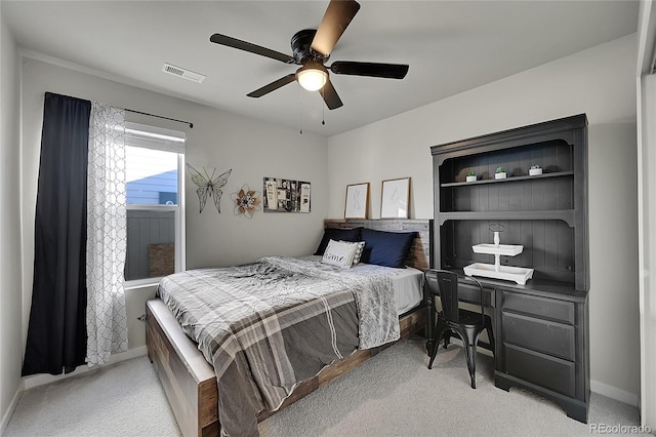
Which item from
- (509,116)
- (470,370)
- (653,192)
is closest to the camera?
(653,192)

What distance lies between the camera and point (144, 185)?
113 inches

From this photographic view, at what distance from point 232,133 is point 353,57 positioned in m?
1.84

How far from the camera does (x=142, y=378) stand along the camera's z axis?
7.76 ft

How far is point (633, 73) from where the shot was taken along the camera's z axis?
200 cm

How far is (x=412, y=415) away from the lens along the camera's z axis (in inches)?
74.0

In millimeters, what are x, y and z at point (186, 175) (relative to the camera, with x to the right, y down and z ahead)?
(-1555, -466, 3064)

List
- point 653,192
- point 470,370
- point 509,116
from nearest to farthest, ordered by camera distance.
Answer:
1. point 653,192
2. point 470,370
3. point 509,116

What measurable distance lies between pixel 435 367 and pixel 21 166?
3774 millimetres

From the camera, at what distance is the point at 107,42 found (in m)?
2.07

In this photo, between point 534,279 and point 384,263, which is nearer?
point 534,279

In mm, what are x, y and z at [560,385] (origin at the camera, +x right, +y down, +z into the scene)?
(1585, 1137, 1910)

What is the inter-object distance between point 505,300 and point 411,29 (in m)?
2.10

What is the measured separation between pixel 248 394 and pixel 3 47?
105 inches

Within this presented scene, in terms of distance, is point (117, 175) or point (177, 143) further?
point (177, 143)

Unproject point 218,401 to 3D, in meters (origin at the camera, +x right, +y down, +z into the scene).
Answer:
(-0.55, 0.92, 1.40)

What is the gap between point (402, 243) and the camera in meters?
3.15

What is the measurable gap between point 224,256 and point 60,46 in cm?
230

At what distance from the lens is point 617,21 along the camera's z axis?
187 cm

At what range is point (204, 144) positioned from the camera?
3.21 metres

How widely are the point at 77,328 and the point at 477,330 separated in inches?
130

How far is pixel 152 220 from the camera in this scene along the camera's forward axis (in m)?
2.94
